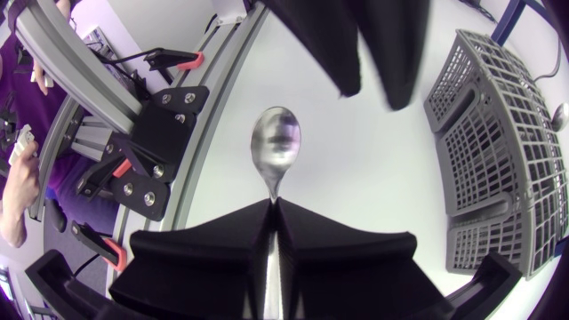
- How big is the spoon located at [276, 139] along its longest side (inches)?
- roughly 1.6 in
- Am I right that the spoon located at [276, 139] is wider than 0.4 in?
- yes
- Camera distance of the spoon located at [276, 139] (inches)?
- roughly 4.2 in
